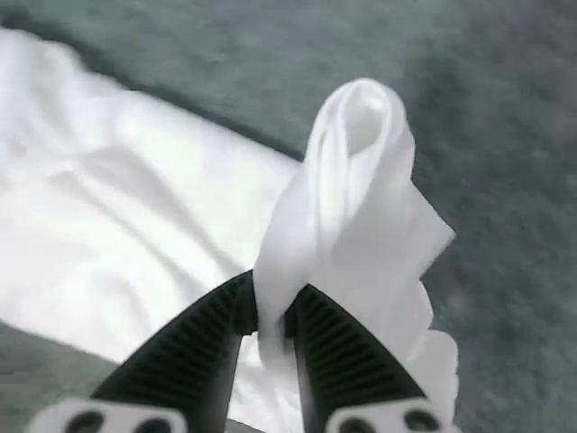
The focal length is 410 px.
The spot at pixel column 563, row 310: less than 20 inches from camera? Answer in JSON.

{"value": true}

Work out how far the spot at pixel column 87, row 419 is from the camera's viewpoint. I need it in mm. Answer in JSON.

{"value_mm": 71}

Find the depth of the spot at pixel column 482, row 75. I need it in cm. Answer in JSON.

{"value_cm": 18.5}

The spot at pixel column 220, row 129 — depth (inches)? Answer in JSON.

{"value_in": 7.3}

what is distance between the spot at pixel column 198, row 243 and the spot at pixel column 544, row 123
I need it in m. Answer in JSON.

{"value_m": 0.173}

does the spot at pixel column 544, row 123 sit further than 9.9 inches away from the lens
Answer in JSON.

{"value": false}

